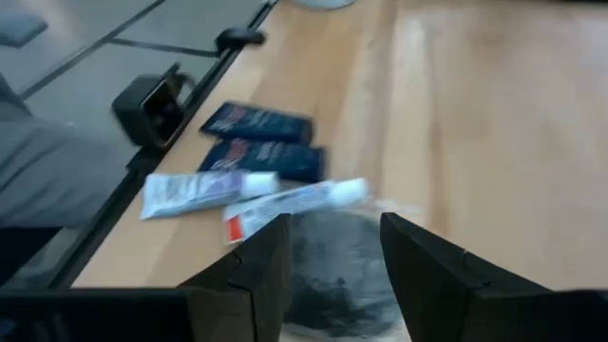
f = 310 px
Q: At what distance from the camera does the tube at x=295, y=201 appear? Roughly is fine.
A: 0.21 m
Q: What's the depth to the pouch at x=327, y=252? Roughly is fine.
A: 0.20 m
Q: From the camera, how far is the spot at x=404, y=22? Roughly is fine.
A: 0.43 m
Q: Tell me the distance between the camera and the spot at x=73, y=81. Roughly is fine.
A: 1.67 m
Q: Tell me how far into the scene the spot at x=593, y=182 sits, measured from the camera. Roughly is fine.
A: 0.24 m
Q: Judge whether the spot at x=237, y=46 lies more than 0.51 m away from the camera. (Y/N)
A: N
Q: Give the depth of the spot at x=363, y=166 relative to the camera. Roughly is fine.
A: 0.25 m
